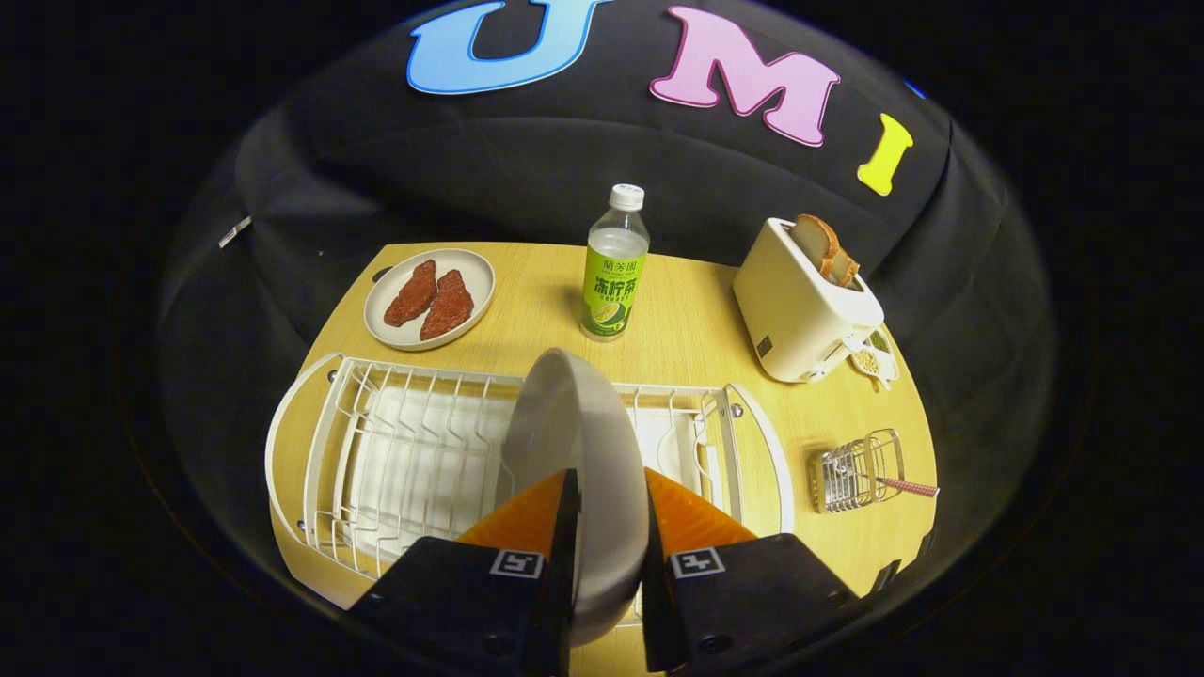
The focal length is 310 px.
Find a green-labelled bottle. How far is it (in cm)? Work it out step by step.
Location: (614, 268)
Opposite edges: (586, 254), (642, 269)
Apparent span = sqrt((642 - 586)^2 + (269 - 254)^2) = 58 px
True span ≈ 5.7 cm
Distance = focal length * true span / apparent span = 310 * 5.7 / 58 = 30.5 cm
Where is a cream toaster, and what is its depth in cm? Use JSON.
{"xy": [799, 305], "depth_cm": 30.5}
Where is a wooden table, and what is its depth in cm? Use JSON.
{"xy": [697, 339], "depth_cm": 39.4}
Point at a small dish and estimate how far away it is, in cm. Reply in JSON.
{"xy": [875, 362], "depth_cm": 38.8}
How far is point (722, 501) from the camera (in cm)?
26.1
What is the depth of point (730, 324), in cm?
41.9
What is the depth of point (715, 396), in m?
0.278
